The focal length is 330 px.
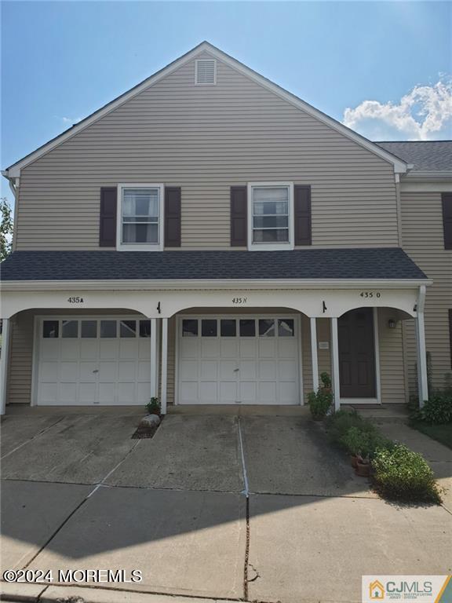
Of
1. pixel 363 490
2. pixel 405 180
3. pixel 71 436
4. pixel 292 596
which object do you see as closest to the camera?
pixel 292 596

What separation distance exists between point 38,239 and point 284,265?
6436 millimetres

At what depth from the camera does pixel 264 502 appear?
390 centimetres

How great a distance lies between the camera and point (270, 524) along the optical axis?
3.47 m

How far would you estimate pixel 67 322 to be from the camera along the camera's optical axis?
337 inches

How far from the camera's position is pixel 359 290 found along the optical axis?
23.5 ft

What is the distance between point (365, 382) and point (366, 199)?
15.4 ft

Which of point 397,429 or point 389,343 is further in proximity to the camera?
point 389,343

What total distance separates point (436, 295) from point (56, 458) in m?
9.16

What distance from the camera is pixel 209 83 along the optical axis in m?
9.05

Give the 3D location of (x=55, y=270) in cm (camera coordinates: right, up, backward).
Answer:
(-393, 71, -765)

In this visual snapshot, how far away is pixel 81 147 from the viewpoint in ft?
29.5

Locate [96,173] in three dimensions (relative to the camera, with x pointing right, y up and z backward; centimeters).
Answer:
(-346, 344, -890)

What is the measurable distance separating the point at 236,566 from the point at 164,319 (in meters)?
5.02

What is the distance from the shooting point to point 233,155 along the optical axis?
29.0ft

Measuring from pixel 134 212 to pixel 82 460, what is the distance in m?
6.10

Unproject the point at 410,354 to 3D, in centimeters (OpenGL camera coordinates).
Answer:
(464, -133, -835)

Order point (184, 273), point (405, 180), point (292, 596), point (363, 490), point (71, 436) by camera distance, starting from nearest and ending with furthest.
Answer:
1. point (292, 596)
2. point (363, 490)
3. point (71, 436)
4. point (184, 273)
5. point (405, 180)

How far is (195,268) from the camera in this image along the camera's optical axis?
767 centimetres

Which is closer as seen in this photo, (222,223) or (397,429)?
(397,429)

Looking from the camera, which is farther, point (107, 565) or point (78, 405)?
point (78, 405)

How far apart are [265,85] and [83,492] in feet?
32.6

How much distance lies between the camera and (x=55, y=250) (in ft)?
28.5
